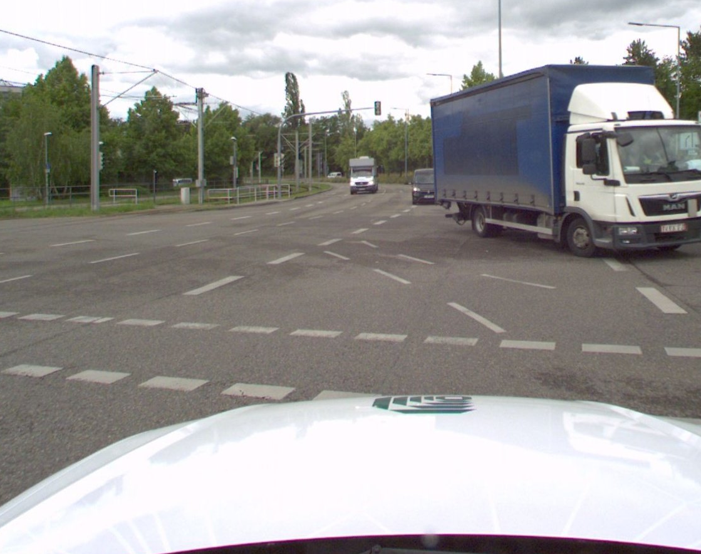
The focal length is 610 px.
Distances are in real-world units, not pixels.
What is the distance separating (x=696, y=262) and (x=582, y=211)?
6.67ft

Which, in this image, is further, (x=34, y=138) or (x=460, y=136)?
(x=34, y=138)

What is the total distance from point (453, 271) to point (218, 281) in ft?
12.2

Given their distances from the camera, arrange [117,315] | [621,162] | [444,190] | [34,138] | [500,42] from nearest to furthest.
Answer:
[117,315]
[621,162]
[444,190]
[500,42]
[34,138]

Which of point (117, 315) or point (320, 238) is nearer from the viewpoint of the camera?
point (117, 315)

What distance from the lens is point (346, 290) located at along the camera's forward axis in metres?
8.59

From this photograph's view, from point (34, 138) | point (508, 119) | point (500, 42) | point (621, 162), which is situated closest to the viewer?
point (621, 162)

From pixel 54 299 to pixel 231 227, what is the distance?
41.6ft

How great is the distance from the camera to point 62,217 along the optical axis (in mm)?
30522

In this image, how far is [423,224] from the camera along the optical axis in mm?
19895

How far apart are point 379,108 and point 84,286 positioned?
33.3 metres

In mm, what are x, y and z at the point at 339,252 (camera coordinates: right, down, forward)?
(-164, -561, 13273)

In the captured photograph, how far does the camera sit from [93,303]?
8453 mm

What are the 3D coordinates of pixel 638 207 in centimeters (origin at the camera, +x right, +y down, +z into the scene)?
(508, -117, 1018)

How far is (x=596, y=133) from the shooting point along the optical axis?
10049 mm

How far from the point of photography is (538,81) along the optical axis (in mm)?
11329

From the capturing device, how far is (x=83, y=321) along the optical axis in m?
7.43

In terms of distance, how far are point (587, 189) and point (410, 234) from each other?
6.73 metres

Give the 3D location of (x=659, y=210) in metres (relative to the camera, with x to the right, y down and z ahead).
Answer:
(5.62, -1.14, 10.46)

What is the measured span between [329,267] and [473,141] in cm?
571

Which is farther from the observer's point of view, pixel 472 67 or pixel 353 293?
pixel 472 67

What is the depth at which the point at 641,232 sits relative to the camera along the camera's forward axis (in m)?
10.6

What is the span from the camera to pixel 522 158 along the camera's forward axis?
12.1m
